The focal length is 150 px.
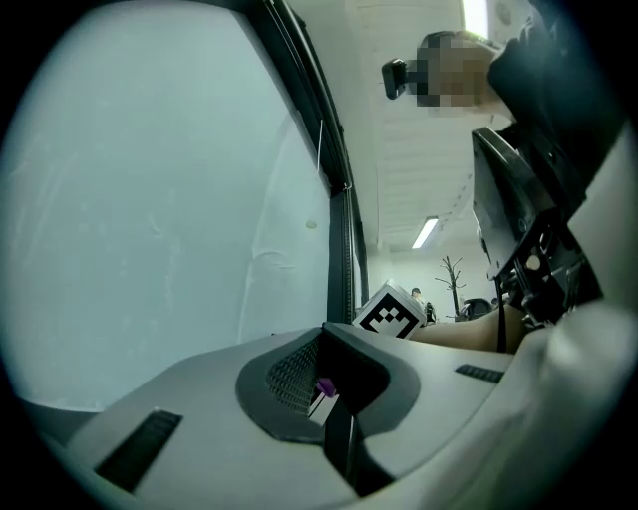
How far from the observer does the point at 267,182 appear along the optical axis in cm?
24.9

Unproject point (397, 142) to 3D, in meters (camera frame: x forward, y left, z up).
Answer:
(1.267, -0.809, 1.171)

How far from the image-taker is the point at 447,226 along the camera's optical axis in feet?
7.637

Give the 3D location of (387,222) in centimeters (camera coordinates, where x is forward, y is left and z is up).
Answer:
(238.8, -113.1, 53.2)

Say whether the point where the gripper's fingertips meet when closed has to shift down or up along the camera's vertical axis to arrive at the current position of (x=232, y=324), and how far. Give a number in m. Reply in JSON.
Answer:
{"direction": "down", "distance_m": 0.031}

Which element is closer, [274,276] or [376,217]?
[274,276]

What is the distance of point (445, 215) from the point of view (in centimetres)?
211.6

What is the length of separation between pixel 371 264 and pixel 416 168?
1783 millimetres

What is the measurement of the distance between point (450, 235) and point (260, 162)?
11.887 ft

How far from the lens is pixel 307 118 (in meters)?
0.416

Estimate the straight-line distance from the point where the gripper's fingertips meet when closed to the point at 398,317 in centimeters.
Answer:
10.1

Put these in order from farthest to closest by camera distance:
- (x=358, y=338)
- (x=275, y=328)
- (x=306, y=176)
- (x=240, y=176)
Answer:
(x=306, y=176), (x=275, y=328), (x=240, y=176), (x=358, y=338)

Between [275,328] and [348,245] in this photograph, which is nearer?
[275,328]

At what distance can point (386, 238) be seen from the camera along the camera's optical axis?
9.099 feet

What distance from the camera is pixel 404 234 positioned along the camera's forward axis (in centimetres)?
263.2

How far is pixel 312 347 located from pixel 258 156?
0.941 feet

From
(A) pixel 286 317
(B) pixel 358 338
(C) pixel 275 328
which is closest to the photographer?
(B) pixel 358 338

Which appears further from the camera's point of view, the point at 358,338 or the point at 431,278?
the point at 431,278

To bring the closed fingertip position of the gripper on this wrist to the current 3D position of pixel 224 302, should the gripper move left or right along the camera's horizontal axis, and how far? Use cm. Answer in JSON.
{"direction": "left", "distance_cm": 11.8}

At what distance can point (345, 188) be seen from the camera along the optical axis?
691 millimetres

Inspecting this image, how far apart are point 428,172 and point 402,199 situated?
52.3 cm

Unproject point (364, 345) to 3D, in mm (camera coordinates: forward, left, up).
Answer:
(75, -25, -51)

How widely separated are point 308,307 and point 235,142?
36.9cm

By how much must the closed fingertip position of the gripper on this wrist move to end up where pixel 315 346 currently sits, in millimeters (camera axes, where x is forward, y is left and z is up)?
(-16, 11, -10)

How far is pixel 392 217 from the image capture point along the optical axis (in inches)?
89.74

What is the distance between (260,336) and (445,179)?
8.203 feet

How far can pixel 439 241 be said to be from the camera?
2.644 m
